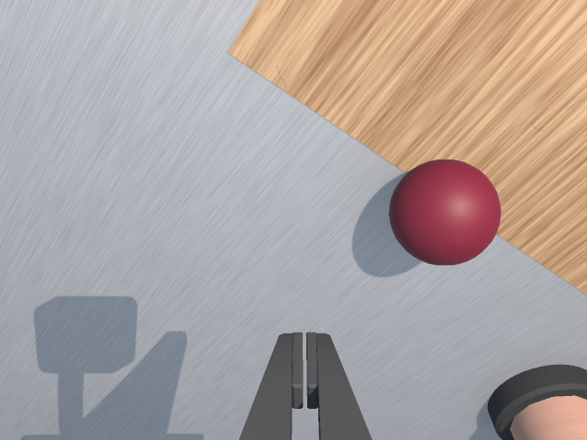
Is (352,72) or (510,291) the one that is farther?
(510,291)

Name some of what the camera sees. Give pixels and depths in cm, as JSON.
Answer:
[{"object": "ball", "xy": [445, 212], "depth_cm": 22.4}]

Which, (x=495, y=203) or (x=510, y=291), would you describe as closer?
(x=495, y=203)

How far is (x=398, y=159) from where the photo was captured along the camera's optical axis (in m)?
0.265

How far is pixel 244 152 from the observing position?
261mm

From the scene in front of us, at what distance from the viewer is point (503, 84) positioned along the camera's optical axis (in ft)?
0.793

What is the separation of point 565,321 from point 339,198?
0.203m

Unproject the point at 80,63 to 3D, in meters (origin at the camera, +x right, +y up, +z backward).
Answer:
(-0.105, 0.077, -0.231)

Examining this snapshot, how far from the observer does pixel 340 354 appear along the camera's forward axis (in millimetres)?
360

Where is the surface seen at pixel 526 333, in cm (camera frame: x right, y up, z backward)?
(17.3, -8.4, -35.1)

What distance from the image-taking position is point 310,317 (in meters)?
0.337

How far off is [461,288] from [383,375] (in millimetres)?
103

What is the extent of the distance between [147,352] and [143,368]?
1.9cm

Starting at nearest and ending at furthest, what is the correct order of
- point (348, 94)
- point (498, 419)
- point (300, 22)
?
point (300, 22) < point (348, 94) < point (498, 419)

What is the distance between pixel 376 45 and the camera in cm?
22.9

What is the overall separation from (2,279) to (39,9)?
181 millimetres

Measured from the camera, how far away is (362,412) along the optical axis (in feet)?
1.325

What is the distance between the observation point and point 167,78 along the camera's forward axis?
0.776 ft
